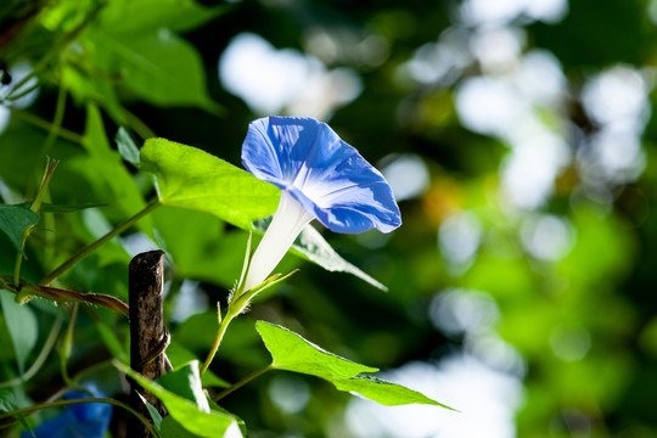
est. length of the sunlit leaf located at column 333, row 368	2.9 inches
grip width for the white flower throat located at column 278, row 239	0.4 inches
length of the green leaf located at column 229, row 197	4.1 inches
